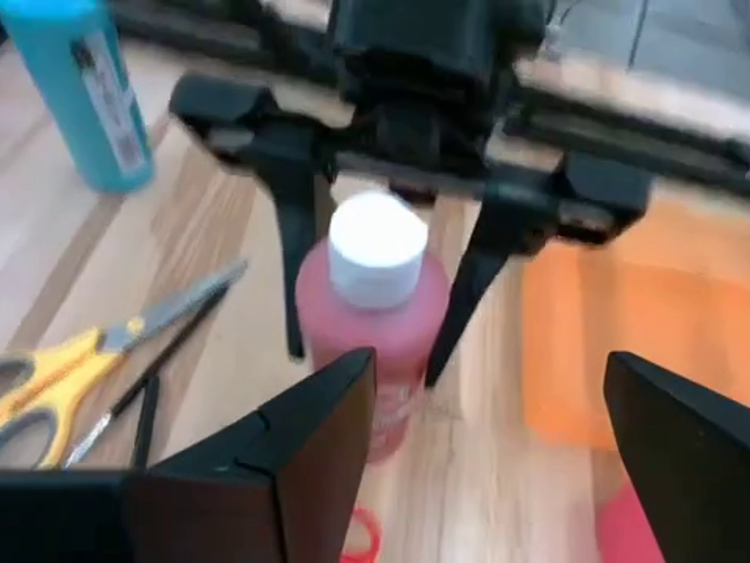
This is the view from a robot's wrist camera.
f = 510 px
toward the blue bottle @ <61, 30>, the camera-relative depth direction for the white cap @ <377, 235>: farther
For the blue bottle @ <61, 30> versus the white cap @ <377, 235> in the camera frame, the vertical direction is up.
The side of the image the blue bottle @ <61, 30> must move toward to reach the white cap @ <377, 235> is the right.
